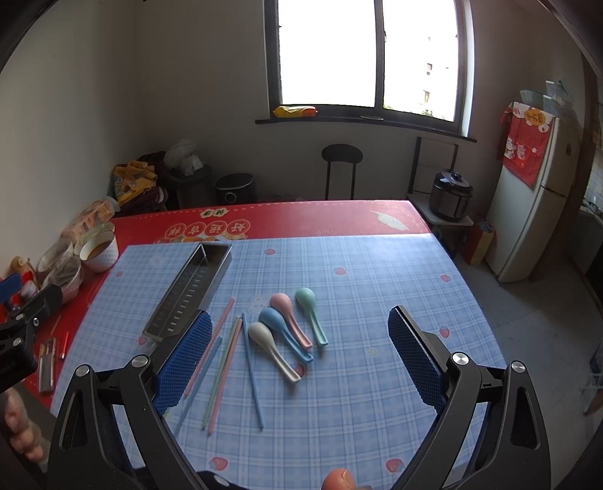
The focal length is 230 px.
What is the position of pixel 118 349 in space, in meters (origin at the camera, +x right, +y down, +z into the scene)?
(-0.381, 0.212, 0.354)

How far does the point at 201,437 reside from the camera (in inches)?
9.82

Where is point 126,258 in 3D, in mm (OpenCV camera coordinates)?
(-533, 26, 585)

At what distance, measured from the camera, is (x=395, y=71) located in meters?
1.123

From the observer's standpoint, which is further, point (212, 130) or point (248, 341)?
point (212, 130)

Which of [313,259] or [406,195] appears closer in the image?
[313,259]

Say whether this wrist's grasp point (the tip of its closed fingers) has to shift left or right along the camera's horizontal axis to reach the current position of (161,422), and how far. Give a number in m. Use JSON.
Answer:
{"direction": "left", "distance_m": 0.040}

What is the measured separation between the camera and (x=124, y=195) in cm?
86.4

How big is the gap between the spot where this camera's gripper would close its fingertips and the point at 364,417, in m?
0.283

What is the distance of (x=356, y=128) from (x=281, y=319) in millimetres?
1280

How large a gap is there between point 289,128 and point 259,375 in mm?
1311

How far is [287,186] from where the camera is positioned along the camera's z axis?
1488 millimetres

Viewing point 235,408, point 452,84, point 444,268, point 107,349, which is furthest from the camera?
point 452,84

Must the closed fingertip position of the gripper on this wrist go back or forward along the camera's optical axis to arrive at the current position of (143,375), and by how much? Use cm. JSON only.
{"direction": "back", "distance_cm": 6.8}

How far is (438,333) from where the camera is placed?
1.238 ft

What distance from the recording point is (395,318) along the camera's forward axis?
0.326ft

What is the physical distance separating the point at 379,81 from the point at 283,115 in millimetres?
705

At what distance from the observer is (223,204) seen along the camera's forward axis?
1.315m

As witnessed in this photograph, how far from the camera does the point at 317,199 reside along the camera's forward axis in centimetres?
155.0

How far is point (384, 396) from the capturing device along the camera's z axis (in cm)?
30.1

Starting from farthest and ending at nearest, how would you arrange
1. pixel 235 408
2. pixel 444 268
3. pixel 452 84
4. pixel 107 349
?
pixel 452 84, pixel 444 268, pixel 107 349, pixel 235 408

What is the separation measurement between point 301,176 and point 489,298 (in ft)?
5.384

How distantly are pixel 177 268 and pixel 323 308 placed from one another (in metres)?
0.386

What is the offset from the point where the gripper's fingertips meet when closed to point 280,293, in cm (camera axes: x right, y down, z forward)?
(-3.5, 5.1, 34.3)

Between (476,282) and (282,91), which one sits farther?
(476,282)

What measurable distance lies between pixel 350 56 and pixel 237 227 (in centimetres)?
134.1

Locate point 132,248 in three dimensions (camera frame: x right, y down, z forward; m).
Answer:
(-0.541, -0.006, 0.626)
